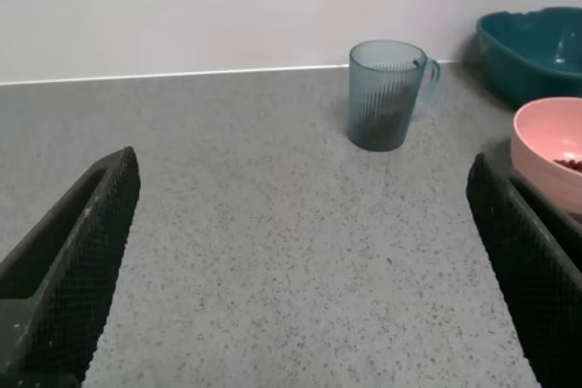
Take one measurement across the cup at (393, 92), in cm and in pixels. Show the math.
Physical size ≈ 12.6 cm
Endpoints: (391, 148), (395, 41)
Size in pixels = √((395 - 391)² + (148 - 41)²) = 107 px
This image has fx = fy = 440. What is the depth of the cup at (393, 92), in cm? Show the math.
Depth = focal length × physical size / size in pixels = 440 × 12.6 / 107 = 51.8 cm
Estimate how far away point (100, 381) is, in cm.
32.1
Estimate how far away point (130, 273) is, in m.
0.399
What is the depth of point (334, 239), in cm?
42.4
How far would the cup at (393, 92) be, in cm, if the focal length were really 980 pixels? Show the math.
Depth = focal length × physical size / size in pixels = 980 × 12.6 / 107 = 115.4 cm
